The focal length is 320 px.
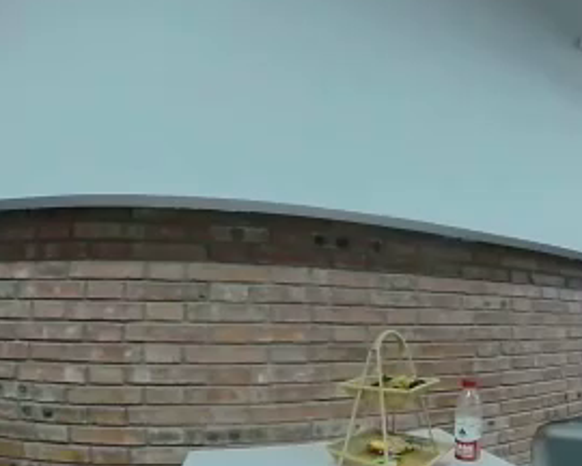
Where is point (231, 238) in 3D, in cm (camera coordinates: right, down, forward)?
(-17.1, 1.3, 97.8)

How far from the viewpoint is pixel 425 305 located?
985 mm

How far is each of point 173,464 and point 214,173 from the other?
0.798m

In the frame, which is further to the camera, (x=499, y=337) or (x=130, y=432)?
(x=499, y=337)

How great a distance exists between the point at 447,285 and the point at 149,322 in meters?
0.935

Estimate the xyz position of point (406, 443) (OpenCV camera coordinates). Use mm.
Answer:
(269, 515, 656)

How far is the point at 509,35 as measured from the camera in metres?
1.252

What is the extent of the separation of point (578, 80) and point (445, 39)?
2.845 feet

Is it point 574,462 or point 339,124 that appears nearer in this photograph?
point 574,462

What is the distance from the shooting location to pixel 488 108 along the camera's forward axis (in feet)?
3.573

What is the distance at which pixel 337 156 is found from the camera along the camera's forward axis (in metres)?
0.945

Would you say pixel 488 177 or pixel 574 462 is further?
pixel 488 177

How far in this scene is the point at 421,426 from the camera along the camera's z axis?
863 millimetres

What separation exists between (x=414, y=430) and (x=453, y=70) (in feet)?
4.275

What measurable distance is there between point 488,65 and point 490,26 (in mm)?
273

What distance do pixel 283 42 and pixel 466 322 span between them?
1106 millimetres

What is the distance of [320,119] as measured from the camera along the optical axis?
38.26 inches

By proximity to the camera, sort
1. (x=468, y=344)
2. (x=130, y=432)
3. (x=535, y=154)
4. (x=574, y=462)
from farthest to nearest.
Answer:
(x=535, y=154)
(x=468, y=344)
(x=130, y=432)
(x=574, y=462)

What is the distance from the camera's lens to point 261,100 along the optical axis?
0.967 meters

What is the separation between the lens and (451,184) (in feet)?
3.189

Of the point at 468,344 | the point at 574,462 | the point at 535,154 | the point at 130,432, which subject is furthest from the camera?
the point at 535,154

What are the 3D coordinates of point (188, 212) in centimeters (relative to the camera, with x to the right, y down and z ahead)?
(-29.6, -6.4, 98.5)

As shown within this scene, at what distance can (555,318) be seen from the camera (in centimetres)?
103.4
